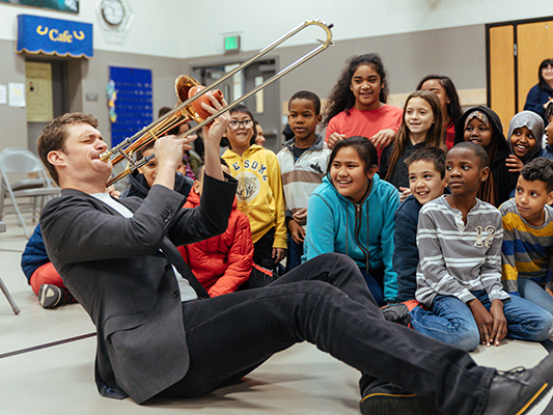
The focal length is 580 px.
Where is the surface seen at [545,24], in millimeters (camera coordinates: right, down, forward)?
(3072, -2093, 6583)

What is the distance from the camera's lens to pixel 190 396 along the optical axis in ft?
5.80

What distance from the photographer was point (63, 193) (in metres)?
1.73

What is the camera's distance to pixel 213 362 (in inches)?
62.0

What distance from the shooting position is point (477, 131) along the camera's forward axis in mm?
2963

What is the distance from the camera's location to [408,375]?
1374 millimetres

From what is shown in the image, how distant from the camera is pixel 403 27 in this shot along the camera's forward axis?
7.52m

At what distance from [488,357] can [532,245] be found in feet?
2.26

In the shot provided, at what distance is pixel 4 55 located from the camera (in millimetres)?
7578

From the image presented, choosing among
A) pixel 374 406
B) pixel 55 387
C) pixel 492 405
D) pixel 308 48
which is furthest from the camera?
pixel 308 48

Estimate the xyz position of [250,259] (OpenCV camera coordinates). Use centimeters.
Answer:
(-13, 26, 289)

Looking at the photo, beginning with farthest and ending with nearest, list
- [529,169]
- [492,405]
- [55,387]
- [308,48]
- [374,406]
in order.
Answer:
[308,48] > [529,169] > [55,387] > [374,406] > [492,405]

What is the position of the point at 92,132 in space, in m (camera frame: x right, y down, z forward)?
(-0.58, -0.24, 1.83)

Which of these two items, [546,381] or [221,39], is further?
[221,39]

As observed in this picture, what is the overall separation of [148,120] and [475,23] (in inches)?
199

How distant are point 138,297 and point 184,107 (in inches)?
23.7

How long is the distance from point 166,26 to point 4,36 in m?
2.62

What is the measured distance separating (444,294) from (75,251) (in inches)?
58.2

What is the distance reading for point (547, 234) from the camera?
8.35 ft

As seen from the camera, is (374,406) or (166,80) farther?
(166,80)

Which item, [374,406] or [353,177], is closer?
[374,406]

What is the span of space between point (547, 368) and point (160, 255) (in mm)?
1089

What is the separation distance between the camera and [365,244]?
8.78 ft
